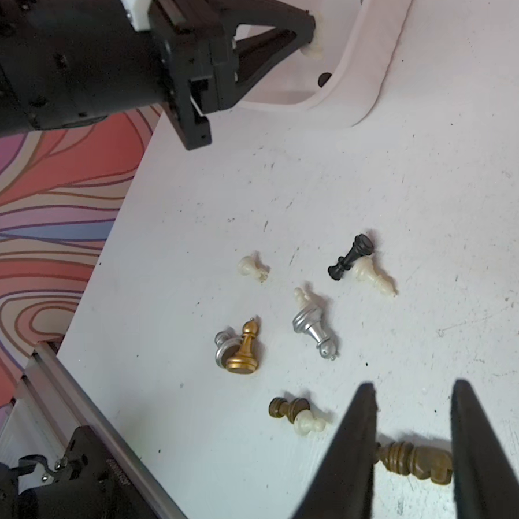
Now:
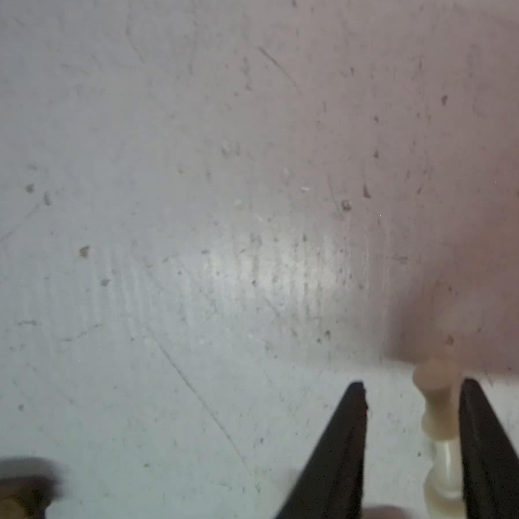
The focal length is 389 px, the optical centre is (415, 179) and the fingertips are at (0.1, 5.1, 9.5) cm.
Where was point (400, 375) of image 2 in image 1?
out of view
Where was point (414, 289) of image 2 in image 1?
out of view
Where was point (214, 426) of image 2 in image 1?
out of view
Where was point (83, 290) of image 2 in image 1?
[513, 351]
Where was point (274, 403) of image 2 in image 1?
out of view
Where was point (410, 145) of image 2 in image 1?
out of view
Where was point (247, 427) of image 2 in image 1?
out of view
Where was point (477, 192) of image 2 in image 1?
out of view
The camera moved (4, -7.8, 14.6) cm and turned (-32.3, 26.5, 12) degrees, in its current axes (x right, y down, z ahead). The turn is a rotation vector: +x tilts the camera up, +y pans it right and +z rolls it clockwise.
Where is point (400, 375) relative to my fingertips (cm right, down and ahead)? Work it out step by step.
Match in image 1: out of view, so can't triangulate
Depth ≈ 11.4 cm
Right of the camera ≈ -0.5 cm
Down from the camera ≈ 5.4 cm
From the fingertips = (right, down, depth) - fingertips = (-0.5, 5.4, 11.4) - (0.1, 5.1, 9.5) = (-0.6, 0.3, 1.9) cm
Would the fingertips close on that exact spot? no
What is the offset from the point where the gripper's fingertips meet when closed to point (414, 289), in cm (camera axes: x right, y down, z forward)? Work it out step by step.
Match in image 1: out of view, so can't triangulate
Depth ≈ 10.7 cm
Right of the camera ≈ 0.0 cm
Down from the camera ≈ 2.8 cm
From the fingertips = (right, down, depth) - fingertips = (0.0, 2.8, 10.7) - (0.1, 5.1, 9.5) = (-0.1, -2.3, 1.2) cm
Would the fingertips close on that exact spot? no
